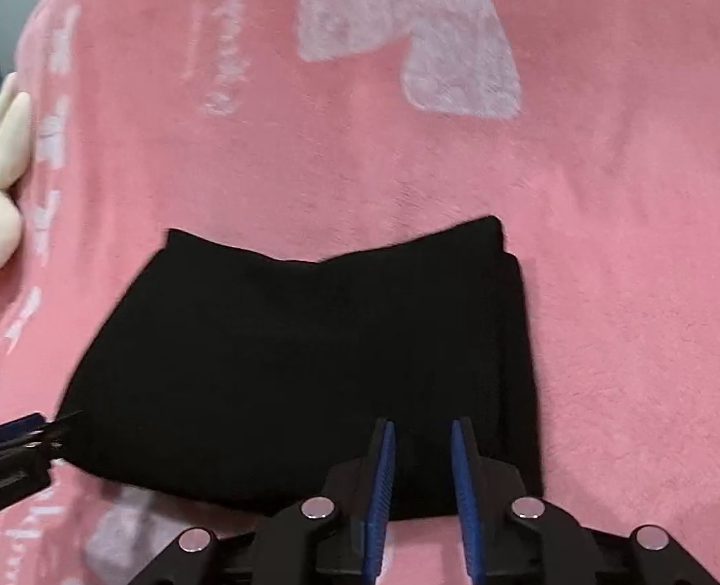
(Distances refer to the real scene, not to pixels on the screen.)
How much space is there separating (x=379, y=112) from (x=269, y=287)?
170 mm

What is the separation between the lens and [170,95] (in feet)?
1.269

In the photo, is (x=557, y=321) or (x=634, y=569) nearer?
(x=634, y=569)

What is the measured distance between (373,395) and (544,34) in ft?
0.971

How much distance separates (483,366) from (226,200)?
0.294m

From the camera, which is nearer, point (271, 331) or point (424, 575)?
point (424, 575)

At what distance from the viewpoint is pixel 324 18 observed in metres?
0.320

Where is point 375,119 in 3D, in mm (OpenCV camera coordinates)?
(9, -146, 325)

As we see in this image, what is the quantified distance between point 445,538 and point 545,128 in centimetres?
27.9

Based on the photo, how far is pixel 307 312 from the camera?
0.871 feet

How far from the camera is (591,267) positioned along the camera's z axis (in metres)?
0.224

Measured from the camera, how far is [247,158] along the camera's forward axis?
36.6cm

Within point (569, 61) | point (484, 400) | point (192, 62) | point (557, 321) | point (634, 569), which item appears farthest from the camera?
point (192, 62)

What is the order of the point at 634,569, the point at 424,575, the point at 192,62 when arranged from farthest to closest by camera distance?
the point at 192,62, the point at 424,575, the point at 634,569

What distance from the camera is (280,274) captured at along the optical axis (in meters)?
0.296

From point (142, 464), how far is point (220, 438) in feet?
0.198

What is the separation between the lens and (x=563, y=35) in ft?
0.812

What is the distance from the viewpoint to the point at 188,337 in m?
0.277

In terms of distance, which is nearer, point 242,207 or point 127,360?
point 127,360

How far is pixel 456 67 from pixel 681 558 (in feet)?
1.108

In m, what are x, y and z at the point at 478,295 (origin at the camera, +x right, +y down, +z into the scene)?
(0.065, 0.001, 0.219)

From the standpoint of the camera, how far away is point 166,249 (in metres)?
0.353

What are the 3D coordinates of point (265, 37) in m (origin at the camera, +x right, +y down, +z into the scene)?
(-0.101, -0.250, 0.341)
